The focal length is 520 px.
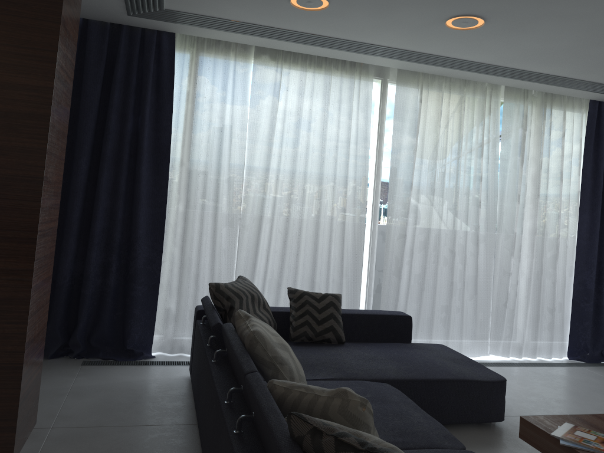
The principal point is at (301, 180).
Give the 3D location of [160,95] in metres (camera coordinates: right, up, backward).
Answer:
(-1.12, 0.67, -4.13)

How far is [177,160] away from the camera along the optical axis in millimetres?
4231

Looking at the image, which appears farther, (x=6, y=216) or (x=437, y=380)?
(x=437, y=380)

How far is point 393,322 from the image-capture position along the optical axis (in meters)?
3.94

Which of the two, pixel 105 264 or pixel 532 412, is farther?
pixel 105 264

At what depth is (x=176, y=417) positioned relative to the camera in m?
2.97

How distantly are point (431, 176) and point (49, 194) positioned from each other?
3227 mm

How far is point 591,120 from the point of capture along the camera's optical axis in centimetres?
518

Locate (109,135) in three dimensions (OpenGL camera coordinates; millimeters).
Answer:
(-1469, 340, -3974)

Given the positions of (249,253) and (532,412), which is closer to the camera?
(532,412)

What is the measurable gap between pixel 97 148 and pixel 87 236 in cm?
68

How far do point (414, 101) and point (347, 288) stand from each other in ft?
5.80

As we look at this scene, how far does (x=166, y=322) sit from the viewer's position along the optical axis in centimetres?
418

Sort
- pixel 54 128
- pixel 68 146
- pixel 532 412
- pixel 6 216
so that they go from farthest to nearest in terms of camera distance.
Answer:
pixel 68 146 > pixel 532 412 > pixel 54 128 > pixel 6 216

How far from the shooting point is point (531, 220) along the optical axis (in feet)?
16.3

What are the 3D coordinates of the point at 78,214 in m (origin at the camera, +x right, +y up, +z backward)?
(-1.68, -0.26, -3.91)

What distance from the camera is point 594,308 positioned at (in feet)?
17.0

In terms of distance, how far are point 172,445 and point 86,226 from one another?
196cm

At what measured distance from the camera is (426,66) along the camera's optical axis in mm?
4482

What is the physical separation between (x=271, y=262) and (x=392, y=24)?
215 cm

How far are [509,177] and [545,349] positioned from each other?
168 cm

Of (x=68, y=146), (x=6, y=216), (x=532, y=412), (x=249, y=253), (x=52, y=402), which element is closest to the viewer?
(x=6, y=216)

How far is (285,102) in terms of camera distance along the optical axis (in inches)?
175
